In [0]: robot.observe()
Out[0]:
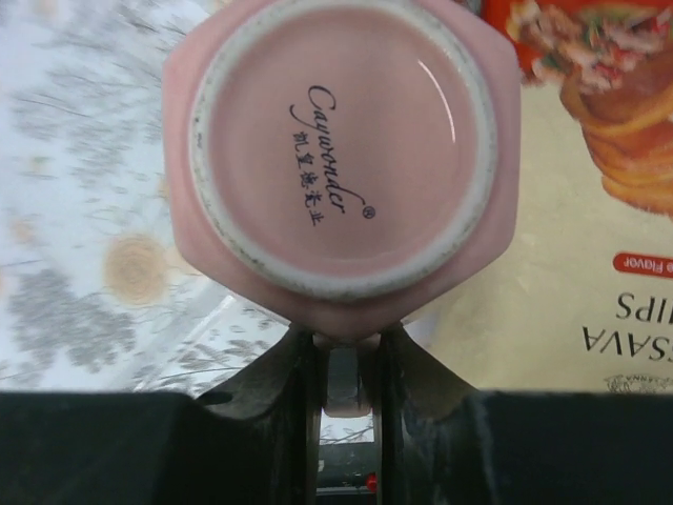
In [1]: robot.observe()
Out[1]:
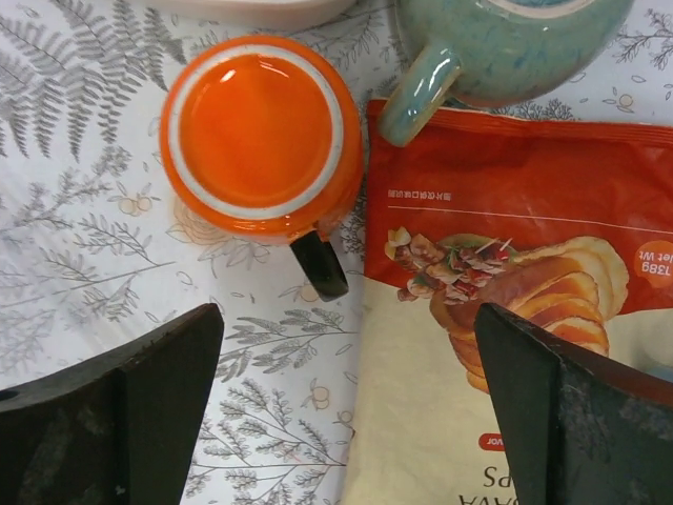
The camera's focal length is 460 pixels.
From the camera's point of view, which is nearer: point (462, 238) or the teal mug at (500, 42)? The teal mug at (500, 42).
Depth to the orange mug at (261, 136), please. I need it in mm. 183 mm.
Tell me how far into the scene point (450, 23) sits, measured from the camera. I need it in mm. 187 mm.
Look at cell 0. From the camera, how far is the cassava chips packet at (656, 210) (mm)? 186 mm.
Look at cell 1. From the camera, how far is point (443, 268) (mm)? 237 mm.
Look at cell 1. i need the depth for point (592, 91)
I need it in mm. 259 mm.
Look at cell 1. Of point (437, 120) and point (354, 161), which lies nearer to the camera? Point (354, 161).
